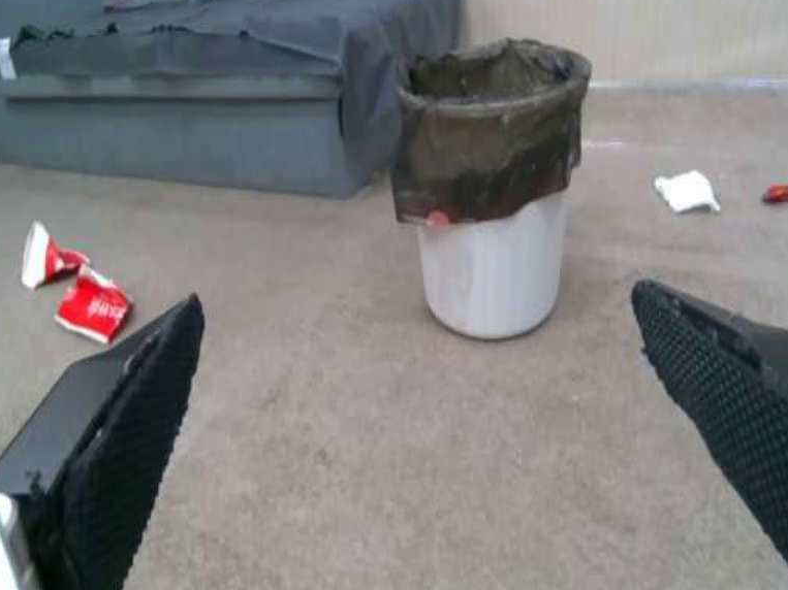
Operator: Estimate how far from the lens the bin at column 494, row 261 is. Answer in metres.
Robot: About 0.637 metres.
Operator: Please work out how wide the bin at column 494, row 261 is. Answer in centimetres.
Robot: 22.1 centimetres wide.
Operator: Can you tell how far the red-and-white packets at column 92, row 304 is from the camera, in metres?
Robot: The camera is 0.838 metres from the red-and-white packets at column 92, row 304.
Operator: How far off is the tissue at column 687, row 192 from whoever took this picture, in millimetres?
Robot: It's roughly 930 millimetres from the lens.
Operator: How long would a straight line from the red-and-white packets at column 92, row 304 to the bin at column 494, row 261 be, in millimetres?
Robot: 649 millimetres
